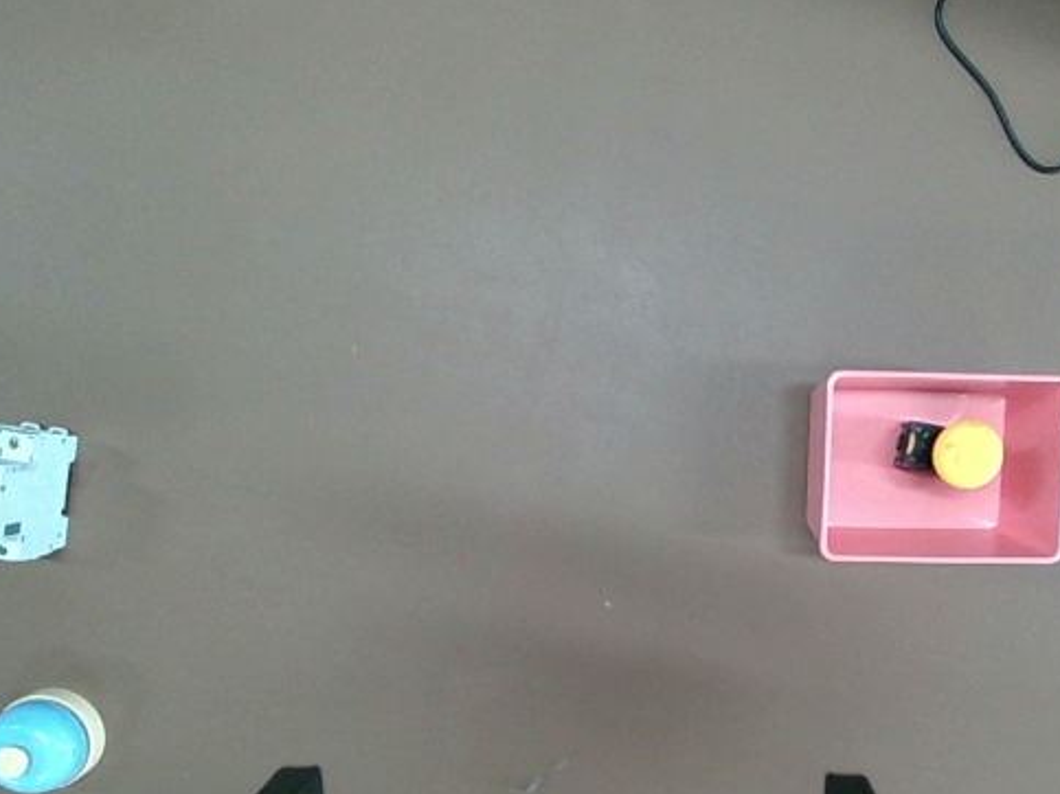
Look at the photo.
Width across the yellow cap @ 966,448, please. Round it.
Something like 4cm.

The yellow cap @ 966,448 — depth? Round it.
The camera is 47cm from the yellow cap @ 966,448.

